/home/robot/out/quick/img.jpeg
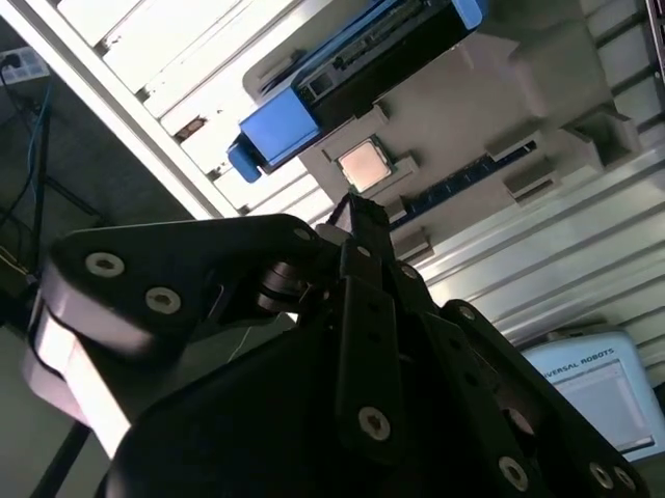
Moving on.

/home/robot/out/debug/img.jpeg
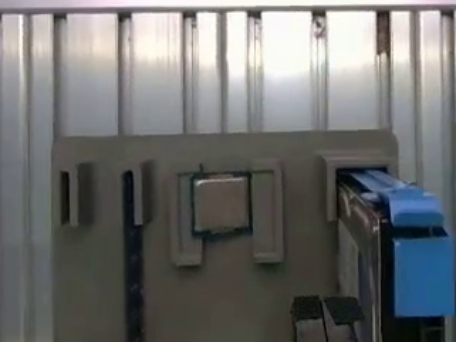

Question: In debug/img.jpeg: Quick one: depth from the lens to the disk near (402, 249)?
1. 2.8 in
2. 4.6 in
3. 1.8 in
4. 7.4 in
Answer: 4. 7.4 in

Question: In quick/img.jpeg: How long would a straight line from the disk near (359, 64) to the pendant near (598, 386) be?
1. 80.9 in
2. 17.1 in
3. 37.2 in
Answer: 2. 17.1 in

